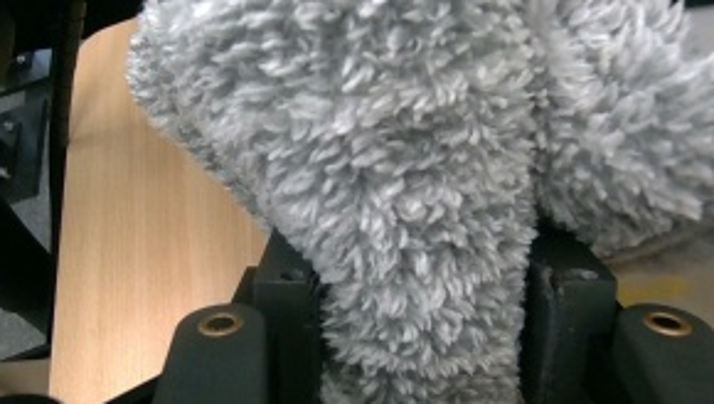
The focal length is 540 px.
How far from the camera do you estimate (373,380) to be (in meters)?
0.08

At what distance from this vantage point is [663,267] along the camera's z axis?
8.7cm

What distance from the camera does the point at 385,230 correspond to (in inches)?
3.02

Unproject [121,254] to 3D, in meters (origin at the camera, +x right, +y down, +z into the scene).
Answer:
(-0.132, 0.030, 0.300)

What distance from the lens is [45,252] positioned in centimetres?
41.3

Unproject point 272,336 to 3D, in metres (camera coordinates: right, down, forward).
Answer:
(-0.012, 0.020, 0.079)

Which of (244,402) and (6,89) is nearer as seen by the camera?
(244,402)

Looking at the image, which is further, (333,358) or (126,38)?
(126,38)

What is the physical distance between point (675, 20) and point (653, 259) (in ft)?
0.12

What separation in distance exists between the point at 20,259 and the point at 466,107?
417 mm

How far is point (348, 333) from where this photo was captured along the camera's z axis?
0.08m

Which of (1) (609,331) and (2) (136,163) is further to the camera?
(2) (136,163)

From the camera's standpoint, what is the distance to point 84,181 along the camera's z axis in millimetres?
334

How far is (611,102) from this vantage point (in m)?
0.07

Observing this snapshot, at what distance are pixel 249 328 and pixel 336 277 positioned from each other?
1.5cm

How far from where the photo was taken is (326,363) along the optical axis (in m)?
0.08

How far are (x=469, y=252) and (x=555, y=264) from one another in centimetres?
1.3

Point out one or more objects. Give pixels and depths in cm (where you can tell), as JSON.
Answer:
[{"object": "printed board", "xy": [710, 309]}, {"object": "cloth", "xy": [400, 124], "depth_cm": 7.3}]
